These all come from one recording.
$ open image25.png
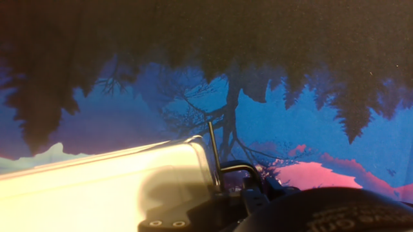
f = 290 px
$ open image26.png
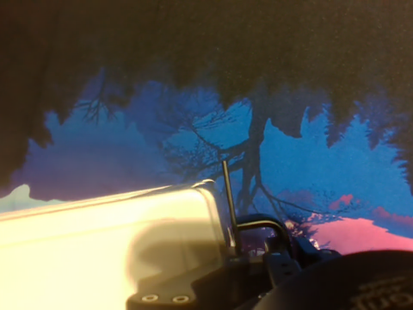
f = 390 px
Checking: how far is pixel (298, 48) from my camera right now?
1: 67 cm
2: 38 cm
2
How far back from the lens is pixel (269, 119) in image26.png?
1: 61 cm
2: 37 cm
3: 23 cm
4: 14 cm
2
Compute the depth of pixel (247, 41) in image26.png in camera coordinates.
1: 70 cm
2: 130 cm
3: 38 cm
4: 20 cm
3
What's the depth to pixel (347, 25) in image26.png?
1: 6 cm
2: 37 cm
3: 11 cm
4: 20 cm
2
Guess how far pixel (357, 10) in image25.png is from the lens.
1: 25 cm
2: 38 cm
2
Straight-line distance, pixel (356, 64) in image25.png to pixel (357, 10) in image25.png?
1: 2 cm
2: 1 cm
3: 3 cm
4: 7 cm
4
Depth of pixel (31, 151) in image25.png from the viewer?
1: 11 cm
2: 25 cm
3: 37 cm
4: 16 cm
3
